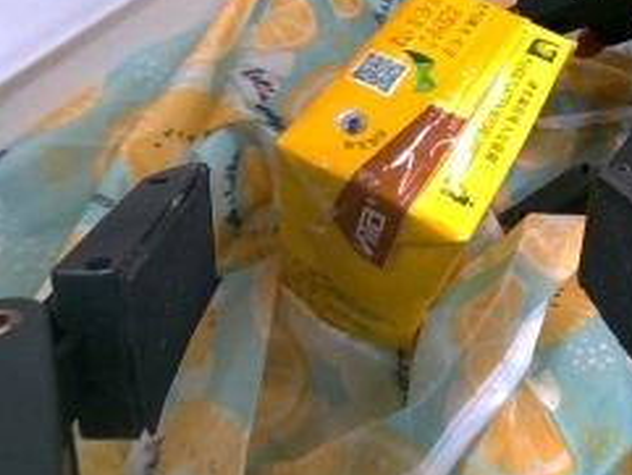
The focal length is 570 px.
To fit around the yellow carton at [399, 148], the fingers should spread 0.039m.
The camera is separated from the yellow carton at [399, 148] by 0.109m.
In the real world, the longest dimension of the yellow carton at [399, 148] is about 0.086m.
